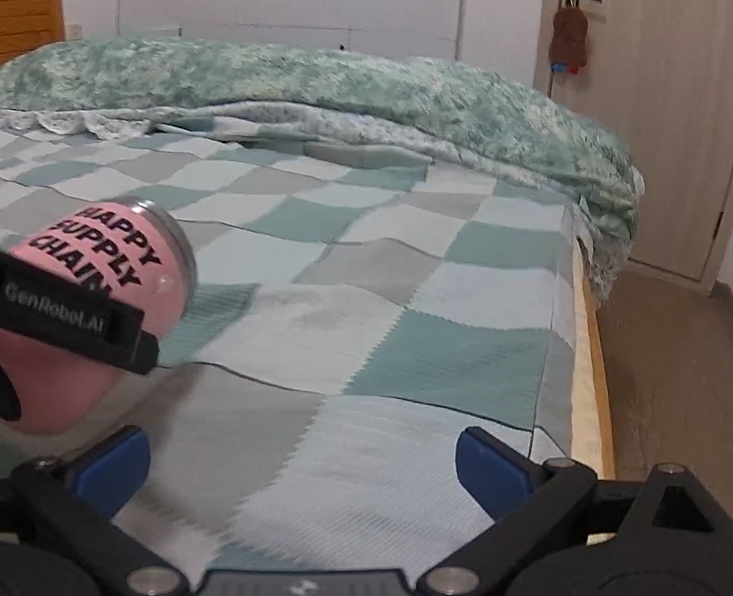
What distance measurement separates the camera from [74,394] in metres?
0.168

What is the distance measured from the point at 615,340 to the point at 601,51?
1.046 metres

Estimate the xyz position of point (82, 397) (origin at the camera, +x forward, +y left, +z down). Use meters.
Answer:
(0.173, 0.110, 0.039)

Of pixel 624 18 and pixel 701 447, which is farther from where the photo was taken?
pixel 624 18

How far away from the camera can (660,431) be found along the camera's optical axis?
1.086 metres

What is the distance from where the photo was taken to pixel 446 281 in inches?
14.95

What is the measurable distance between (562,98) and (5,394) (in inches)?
76.93

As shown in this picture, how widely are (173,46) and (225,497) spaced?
3.830ft

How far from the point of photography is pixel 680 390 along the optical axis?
4.041 ft

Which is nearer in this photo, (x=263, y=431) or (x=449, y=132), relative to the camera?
(x=263, y=431)

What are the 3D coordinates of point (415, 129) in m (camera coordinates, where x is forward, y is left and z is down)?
(0.742, -0.078, -0.255)

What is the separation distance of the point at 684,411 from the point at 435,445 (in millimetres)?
1269

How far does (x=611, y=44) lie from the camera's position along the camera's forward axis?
5.105ft

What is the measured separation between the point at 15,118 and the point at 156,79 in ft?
1.136

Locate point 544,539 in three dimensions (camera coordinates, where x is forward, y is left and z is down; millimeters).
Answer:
(68, -28, 36)

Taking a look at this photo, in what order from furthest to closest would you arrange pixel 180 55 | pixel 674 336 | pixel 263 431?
1. pixel 674 336
2. pixel 180 55
3. pixel 263 431

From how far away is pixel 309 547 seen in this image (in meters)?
0.167

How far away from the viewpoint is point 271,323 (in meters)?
0.310

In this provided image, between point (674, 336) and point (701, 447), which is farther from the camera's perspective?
point (674, 336)

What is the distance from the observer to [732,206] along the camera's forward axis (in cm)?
161.3

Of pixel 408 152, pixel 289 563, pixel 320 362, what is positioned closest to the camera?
pixel 289 563

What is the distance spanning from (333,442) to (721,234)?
6.871 feet

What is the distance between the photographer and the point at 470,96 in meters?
0.799
